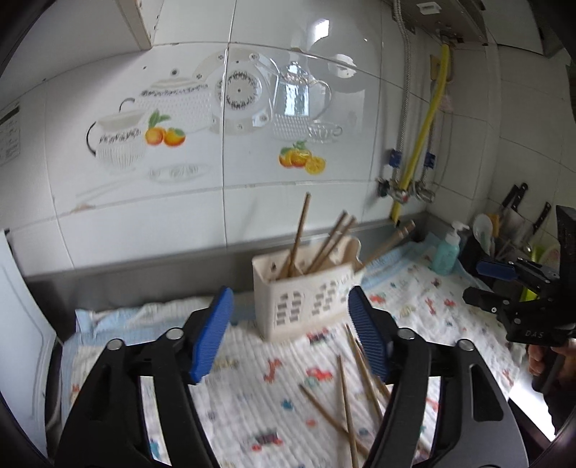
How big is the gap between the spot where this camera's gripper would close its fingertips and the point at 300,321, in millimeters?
239

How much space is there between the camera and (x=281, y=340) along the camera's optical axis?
34.7 cm

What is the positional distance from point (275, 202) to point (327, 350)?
28.2 cm

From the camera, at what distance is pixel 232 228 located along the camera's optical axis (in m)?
0.395

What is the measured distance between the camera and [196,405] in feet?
0.716

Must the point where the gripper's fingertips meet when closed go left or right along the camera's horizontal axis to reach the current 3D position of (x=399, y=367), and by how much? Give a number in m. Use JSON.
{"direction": "right", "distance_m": 0.039}

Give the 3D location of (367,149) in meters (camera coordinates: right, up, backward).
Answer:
(0.170, 0.185, -0.449)

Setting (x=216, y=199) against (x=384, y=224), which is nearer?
(x=216, y=199)

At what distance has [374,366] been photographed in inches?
2.95

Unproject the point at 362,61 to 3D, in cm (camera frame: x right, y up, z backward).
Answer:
(15.1, 36.0, -34.3)

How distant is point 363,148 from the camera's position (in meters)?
0.444

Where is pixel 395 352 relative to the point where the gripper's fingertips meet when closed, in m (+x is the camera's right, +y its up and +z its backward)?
(0.041, -0.011, 0.061)

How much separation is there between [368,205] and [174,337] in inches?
20.67

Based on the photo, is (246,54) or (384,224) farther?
(384,224)

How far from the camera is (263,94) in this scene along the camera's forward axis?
12.20 inches

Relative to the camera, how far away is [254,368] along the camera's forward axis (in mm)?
294

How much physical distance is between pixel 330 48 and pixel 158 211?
16.99 inches

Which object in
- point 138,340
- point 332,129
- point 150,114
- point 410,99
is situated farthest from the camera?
point 410,99

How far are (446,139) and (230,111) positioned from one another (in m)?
0.647

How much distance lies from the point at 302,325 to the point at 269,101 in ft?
1.236

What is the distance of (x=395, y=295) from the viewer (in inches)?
18.13

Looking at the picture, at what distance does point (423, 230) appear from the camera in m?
0.669

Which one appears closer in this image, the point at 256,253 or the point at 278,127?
the point at 278,127

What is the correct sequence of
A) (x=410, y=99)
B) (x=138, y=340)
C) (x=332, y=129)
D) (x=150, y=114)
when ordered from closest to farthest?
(x=150, y=114) → (x=138, y=340) → (x=332, y=129) → (x=410, y=99)

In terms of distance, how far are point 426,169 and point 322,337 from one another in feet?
1.646

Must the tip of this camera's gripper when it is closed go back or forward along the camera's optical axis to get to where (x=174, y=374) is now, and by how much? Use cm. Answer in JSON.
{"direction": "back", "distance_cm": 7.5}

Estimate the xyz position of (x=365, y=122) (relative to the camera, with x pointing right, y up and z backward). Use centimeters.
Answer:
(16.1, 23.7, -41.6)
